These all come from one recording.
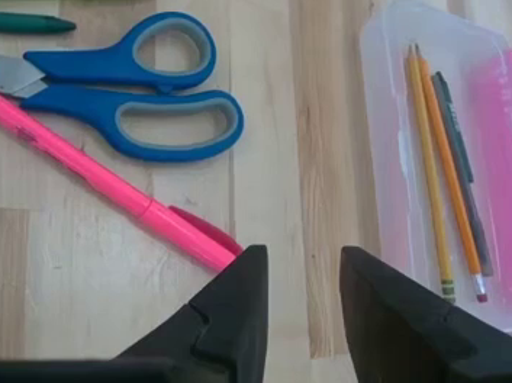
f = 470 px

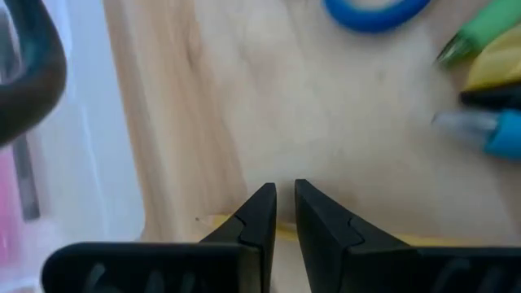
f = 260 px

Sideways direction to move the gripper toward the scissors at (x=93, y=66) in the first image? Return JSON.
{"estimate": "left"}
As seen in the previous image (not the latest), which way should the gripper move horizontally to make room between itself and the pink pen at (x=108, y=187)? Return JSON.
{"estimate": "right"}
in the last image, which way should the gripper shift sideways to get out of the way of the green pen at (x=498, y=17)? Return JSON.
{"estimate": "left"}
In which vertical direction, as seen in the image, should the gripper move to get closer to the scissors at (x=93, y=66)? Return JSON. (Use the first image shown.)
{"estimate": "up"}
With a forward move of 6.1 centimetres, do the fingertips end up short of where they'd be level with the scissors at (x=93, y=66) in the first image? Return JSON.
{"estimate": true}
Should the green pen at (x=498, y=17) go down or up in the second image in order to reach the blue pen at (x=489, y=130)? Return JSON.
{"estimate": "down"}
